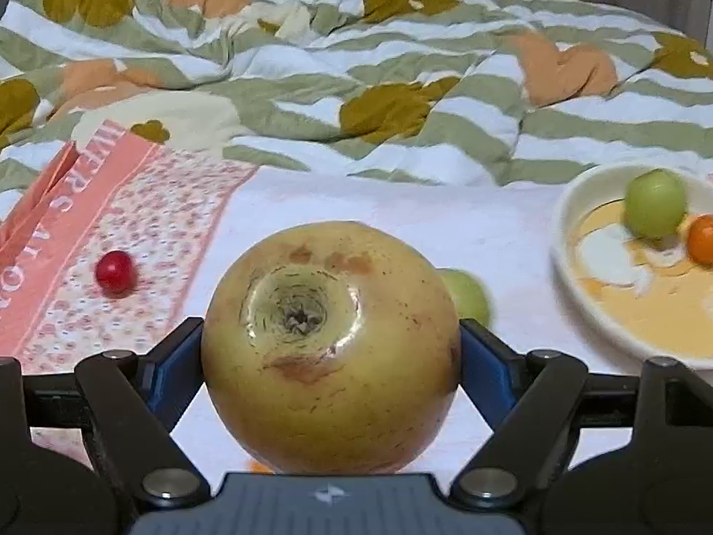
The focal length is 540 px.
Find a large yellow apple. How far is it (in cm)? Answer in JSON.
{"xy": [329, 349], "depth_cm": 10.4}
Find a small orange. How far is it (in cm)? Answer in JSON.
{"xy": [708, 241], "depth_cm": 33.8}
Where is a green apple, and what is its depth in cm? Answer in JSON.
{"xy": [655, 195], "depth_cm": 35.4}
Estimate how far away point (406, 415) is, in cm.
10.5
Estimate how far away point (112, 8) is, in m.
1.03
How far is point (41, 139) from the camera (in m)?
0.85
